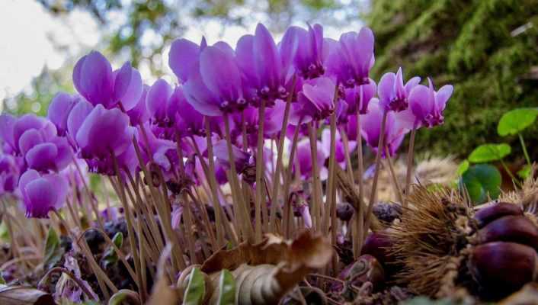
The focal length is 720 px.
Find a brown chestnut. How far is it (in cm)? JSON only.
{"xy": [503, 265], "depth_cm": 26.9}
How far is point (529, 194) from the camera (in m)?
0.31
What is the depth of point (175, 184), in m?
0.35
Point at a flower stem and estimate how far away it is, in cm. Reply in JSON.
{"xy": [376, 174], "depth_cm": 37.0}
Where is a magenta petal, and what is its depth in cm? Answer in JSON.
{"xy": [217, 71], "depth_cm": 30.8}
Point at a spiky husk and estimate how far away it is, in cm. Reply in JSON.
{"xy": [431, 239], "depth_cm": 30.7}
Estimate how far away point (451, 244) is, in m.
0.30
